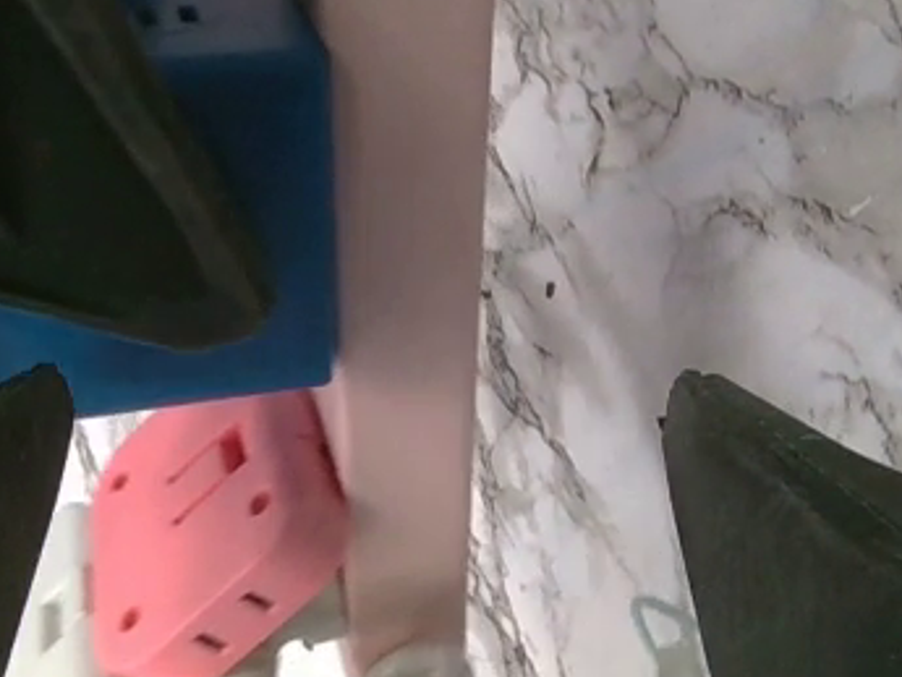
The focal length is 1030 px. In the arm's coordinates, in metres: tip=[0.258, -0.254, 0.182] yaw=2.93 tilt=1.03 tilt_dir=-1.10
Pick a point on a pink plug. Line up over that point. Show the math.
Pink plug: pixel (218, 529)
Spot straight below the gripper: (859, 280)
Error right in the image ≈ -0.052 m
Error up in the image ≈ -0.037 m
Image right, in the arm's axes = (cos(yaw), sin(yaw)) = (cos(2.93), sin(2.93)) = (-0.978, 0.210)
Image up, in the arm's axes = (-sin(yaw), cos(yaw)) = (-0.210, -0.978)
Move = error right × image right + error up × image up = -0.052 × (-0.978, 0.210) + (-0.037) × (-0.210, -0.978) = (0.059, 0.025) m
New position = tip + move = (0.258, -0.254) + (0.059, 0.025) = (0.317, -0.229) m
Distance to move = √(0.059² + 0.025²) = 0.064 m
Lined up before moving (within 0.02 m)? 0.064 ≥ 0.02, so no
